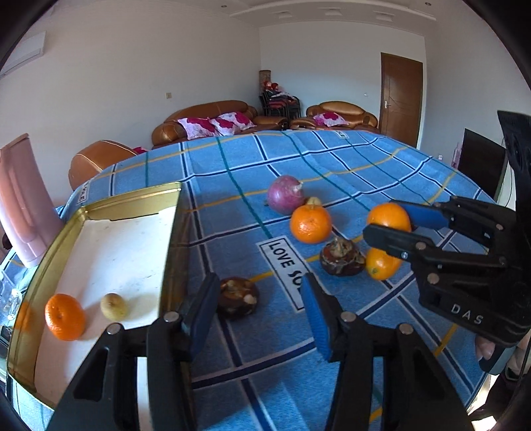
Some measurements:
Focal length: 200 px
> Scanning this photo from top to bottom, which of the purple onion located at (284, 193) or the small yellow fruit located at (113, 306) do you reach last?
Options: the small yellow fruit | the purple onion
the small yellow fruit
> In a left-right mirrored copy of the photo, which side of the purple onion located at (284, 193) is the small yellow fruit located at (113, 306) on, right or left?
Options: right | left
right
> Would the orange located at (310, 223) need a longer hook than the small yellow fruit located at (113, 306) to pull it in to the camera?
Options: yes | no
yes
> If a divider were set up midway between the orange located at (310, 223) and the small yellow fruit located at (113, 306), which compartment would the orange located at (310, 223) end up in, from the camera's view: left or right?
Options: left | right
right
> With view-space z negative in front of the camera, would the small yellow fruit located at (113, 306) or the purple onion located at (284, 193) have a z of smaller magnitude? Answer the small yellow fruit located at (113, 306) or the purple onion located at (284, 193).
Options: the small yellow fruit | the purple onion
the small yellow fruit
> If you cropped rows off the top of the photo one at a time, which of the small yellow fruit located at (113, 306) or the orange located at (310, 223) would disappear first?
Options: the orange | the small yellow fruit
the orange
